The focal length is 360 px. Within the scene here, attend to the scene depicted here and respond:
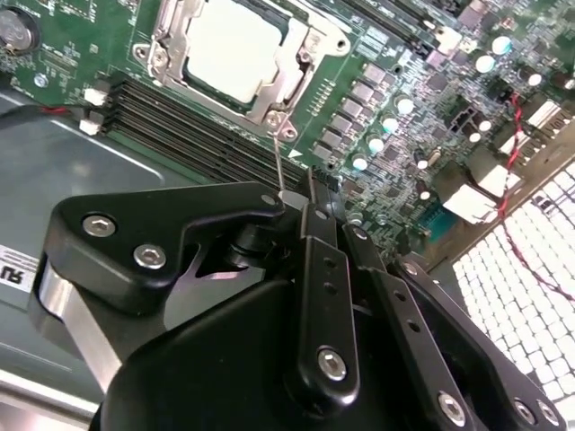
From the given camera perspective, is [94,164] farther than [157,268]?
Yes

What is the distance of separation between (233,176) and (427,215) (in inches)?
5.07

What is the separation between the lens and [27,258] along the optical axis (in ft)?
0.503

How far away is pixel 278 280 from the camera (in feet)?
0.295

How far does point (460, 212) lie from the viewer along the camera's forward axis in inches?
7.65

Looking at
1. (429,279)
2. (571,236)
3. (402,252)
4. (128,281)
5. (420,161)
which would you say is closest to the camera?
(128,281)

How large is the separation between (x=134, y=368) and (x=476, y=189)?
0.186 m

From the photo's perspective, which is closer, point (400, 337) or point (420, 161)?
point (400, 337)

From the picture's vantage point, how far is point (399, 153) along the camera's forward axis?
8.28 inches

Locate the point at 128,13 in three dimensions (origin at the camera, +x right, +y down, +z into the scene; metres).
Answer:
(-0.083, -0.105, 0.185)

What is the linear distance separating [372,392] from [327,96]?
0.162m

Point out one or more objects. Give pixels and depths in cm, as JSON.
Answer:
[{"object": "thin silver locking lever", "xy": [277, 162], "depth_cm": 22.0}, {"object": "cpu cover", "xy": [301, 56], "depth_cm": 18.2}]

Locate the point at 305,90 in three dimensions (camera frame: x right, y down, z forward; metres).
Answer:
(0.011, -0.068, 0.196)

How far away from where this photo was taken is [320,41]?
0.581ft

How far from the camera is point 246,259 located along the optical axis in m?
0.112

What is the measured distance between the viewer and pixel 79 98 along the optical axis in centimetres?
21.7

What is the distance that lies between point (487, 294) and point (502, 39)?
0.399 feet

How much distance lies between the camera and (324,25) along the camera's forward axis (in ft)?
0.575
